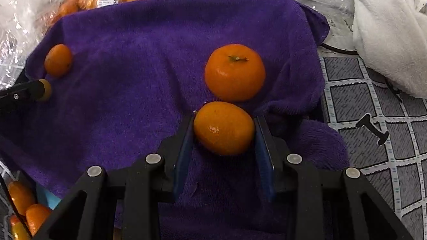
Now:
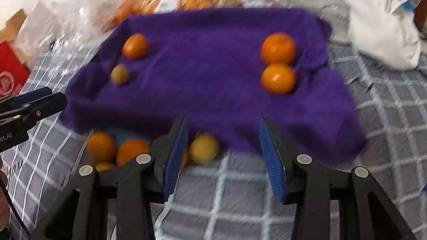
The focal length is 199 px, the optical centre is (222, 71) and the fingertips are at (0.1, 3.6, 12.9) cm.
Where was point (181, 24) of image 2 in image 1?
[116, 23]
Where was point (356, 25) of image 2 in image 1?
[365, 25]
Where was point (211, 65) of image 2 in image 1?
[139, 88]
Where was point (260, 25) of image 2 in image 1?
[218, 21]
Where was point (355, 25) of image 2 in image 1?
[364, 24]
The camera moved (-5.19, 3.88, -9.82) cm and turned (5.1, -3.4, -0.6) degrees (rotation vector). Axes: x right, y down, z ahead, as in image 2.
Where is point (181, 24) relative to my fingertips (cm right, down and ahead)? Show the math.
Match in image 1: (116, 23)
Lens distortion: too large to triangulate
Depth by eye: about 33.0 cm
Right of the camera: about -7.0 cm
Down from the camera: about -7.9 cm
Offset = (right, down, depth) - fingertips = (-7.0, -7.9, 33.0) - (0.1, 3.6, 12.9) = (-7.1, -11.5, 20.1) cm
Would closing now pinch that exact spot? no
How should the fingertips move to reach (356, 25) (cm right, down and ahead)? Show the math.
Match in image 1: (365, 25)
Lens distortion: too large to triangulate
Depth by eye: about 24.4 cm
Right of the camera: about 20.1 cm
Down from the camera: about -6.8 cm
Offset = (right, down, depth) - fingertips = (20.1, -6.8, 24.4) - (0.1, 3.6, 12.9) = (20.0, -10.4, 11.5) cm
Would closing now pinch that exact spot? no
